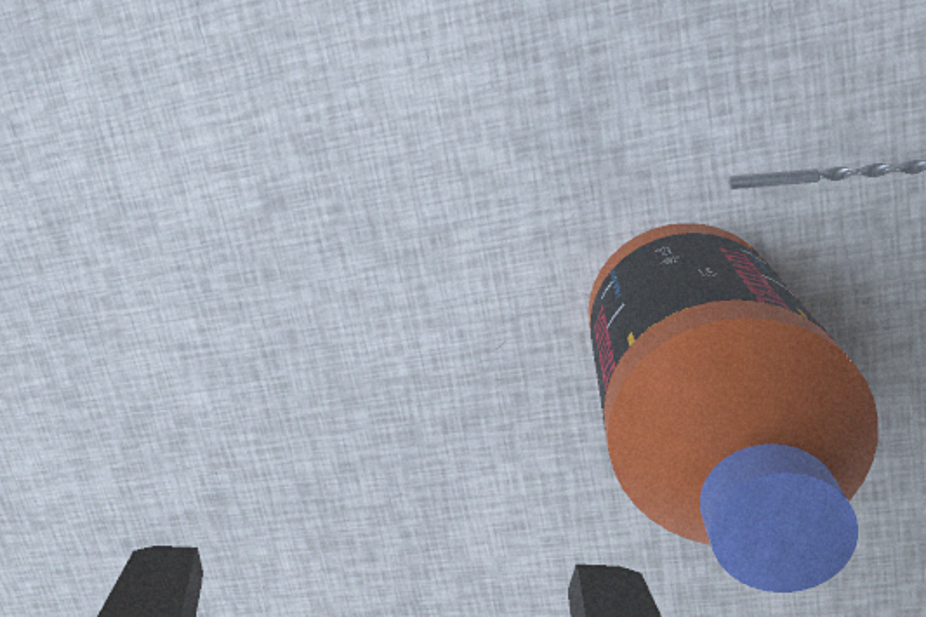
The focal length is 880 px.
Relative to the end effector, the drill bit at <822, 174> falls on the right.
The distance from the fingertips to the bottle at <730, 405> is 0.127 metres.
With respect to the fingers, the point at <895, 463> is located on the right.
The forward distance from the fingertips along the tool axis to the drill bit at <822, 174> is 0.196 metres.
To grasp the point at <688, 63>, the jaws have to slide right.
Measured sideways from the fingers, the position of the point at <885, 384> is 0.180 metres to the right.
